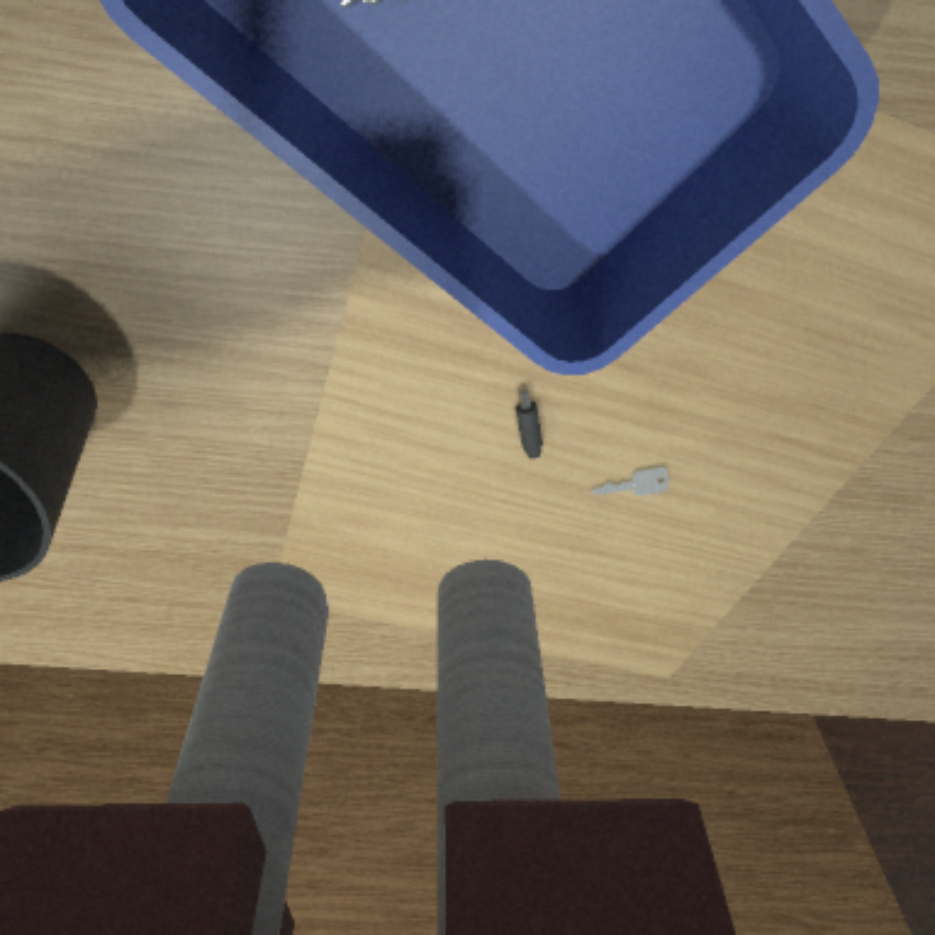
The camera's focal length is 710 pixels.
**Question:** How far the fingers are from the key?
**Answer:** 0.309 metres

**Question:** Tell the distance of the fingers tips to the bin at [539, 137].
**Answer:** 0.233 metres

**Question:** Is the gripper going to be short of the plug even after moving 0.5 metres in the direction it points? Write 1 for yes and 0 for no.
**Answer:** 0

**Question:** Give me the side offset to the plug, measured from the fingertips.
**Answer:** right by 0.054 metres

**Question:** For the surface at [434, 142], what's the left/right correction for the gripper?
**Answer:** right by 0.007 metres

